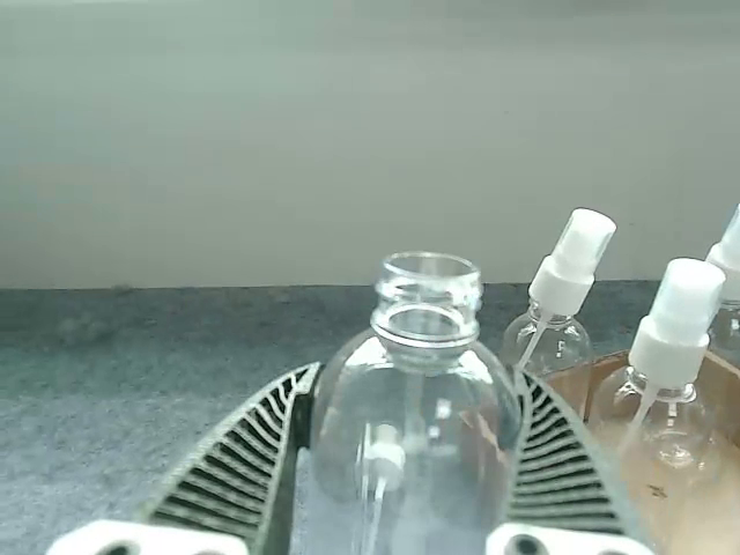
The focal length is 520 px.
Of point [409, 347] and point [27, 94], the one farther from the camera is point [27, 94].
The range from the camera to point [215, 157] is 0.45 m.
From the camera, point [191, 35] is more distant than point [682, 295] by 0.23 m.
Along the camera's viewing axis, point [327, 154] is 0.45 m out.
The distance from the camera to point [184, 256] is 0.50 m.
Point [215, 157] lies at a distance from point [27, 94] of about 0.16 m.
